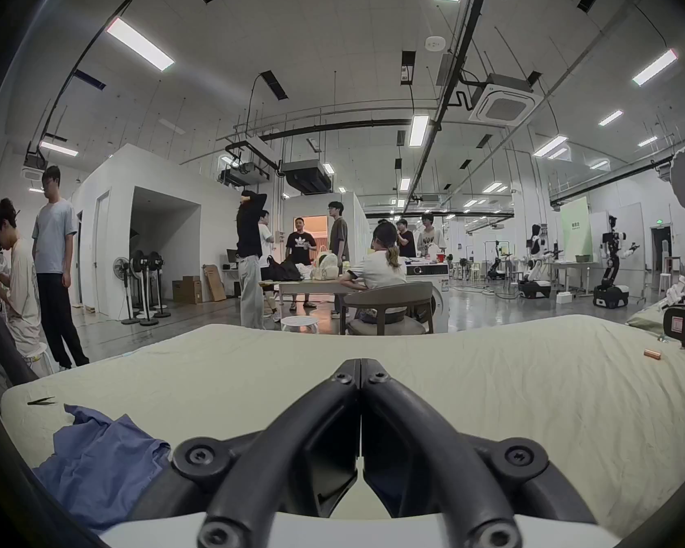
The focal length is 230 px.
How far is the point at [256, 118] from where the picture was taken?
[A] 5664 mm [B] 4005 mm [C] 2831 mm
A

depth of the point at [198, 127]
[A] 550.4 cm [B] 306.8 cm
A

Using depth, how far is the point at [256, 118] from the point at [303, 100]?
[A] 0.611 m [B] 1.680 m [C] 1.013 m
B

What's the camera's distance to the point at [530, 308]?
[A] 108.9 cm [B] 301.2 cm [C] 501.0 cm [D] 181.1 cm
B

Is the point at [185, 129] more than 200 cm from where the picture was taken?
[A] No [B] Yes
B

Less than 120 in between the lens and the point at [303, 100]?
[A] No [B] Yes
A

